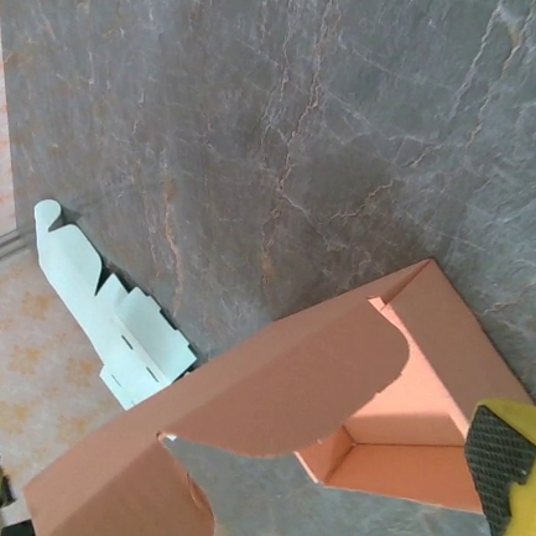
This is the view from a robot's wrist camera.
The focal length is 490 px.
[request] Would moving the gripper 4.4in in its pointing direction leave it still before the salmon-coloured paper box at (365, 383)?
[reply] no
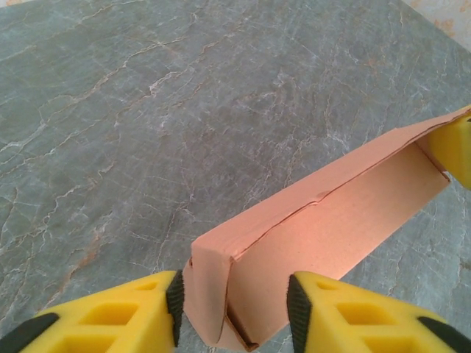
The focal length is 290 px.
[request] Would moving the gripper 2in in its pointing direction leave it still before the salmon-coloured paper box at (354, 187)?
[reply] yes
